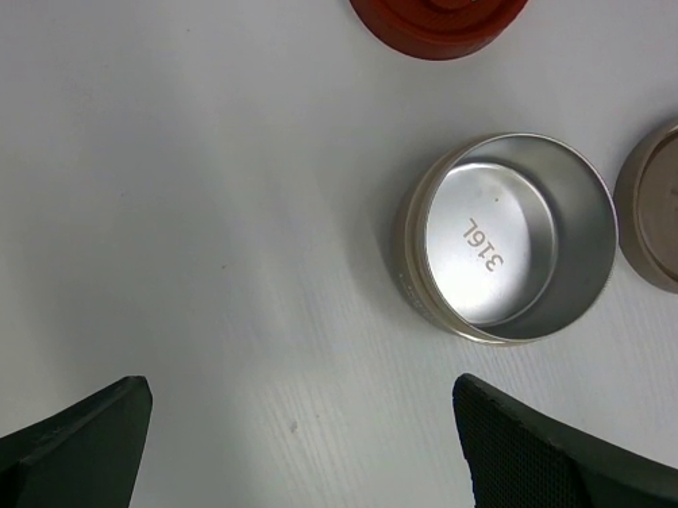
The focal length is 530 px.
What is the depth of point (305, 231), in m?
0.313
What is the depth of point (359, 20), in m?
0.308
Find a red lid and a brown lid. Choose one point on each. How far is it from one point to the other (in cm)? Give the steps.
Red lid: pixel (423, 26), depth ≈ 30.0 cm
Brown lid: pixel (666, 195), depth ≈ 33.0 cm
Difference in the image plane ≈ 18.5 cm
Depth difference = 33.0 - 30.0 = 3.0 cm
Straight-line distance = √(difference in the image plane² + depth difference²) = √(18.5² + 3.0²) = 18.7 cm
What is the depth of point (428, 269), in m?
0.271
